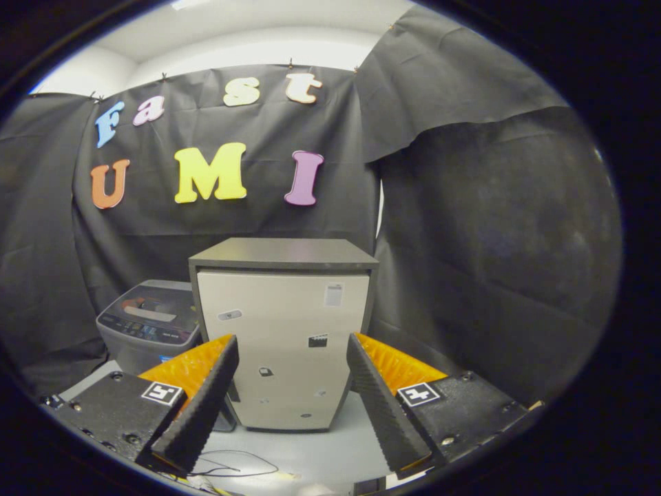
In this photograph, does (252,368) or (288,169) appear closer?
(252,368)

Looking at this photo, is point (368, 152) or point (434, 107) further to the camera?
point (368, 152)

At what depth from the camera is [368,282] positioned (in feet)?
1.441

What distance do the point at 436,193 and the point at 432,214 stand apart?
3.30 inches

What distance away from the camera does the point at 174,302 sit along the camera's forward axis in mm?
584

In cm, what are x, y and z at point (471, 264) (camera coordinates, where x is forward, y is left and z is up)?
(54.0, -40.8, -5.3)

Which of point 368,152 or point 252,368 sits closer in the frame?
point 252,368

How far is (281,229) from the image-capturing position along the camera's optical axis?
1.019 m

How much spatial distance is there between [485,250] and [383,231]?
0.567 metres

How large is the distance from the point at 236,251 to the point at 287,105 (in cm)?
91.2

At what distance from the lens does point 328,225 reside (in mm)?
1048

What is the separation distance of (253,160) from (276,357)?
2.995ft

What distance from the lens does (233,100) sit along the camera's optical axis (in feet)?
2.562

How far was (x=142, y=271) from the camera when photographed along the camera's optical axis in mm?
864

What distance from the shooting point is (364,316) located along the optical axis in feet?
1.486

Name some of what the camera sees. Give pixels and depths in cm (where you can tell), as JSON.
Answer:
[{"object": "thin cable", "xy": [236, 465]}, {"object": "floor", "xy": [291, 458]}, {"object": "pale cabinet", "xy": [283, 337], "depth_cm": 43.5}]

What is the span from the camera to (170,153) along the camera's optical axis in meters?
0.774

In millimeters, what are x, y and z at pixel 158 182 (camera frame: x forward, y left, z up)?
(795, 821, 377)
